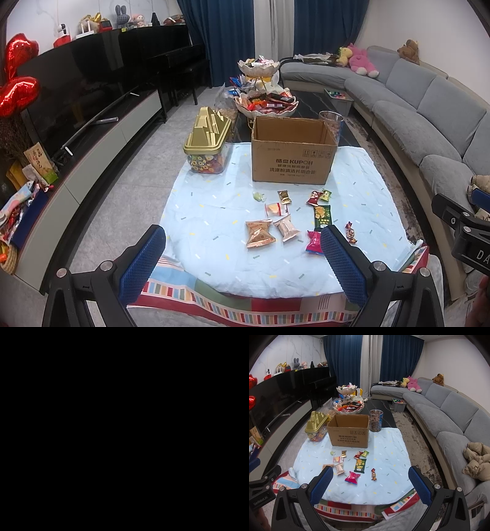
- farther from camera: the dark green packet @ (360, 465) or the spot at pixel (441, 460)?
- The spot at pixel (441, 460)
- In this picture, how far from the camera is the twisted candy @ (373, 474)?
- 419mm
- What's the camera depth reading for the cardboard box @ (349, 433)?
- 490mm
